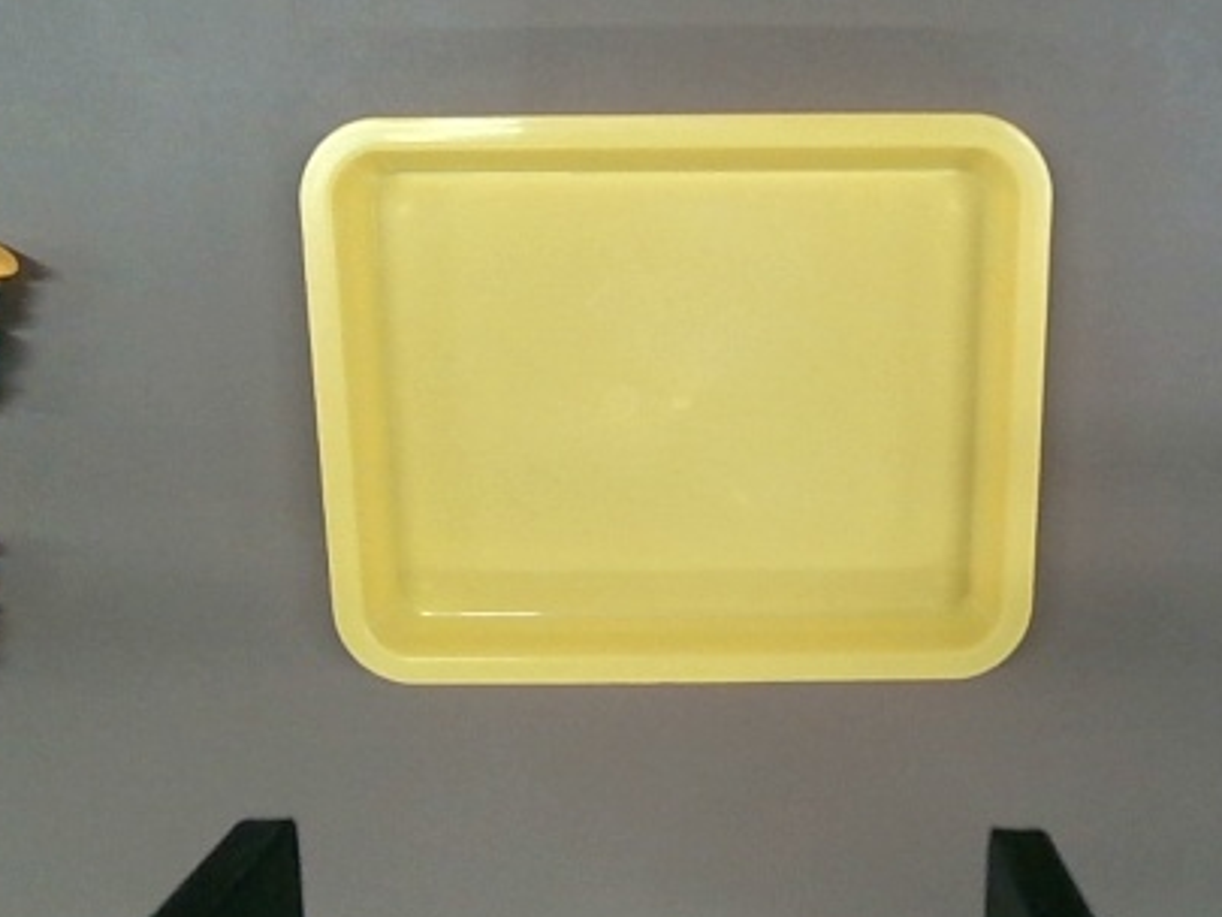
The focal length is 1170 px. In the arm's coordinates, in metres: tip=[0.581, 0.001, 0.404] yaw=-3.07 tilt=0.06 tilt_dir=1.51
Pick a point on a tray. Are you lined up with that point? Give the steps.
Tray: pixel (677, 387)
Spot straight below the gripper: (710, 407)
Offset right in the picture ≈ -0.015 m
Offset up in the picture ≈ 0.010 m
Picture right, in the arm's axes = (cos(yaw), sin(yaw)) = (cos(-3.07), sin(-3.07)) = (-0.997, -0.072)
Picture up, in the arm's axes = (-sin(yaw), cos(yaw)) = (0.072, -0.997)
Move = offset right × picture right + offset up × picture up = -0.015 × (-0.997, -0.072) + 0.010 × (0.072, -0.997) = (0.016, -0.009) m
Goal = tip + move = (0.581, 0.001) + (0.016, -0.009) = (0.597, -0.008) m
Distance to move = √(0.016² + (-0.009)²) = 0.018 m
Lined up (within 0.02 m)? 0.018 < 0.02, so yes
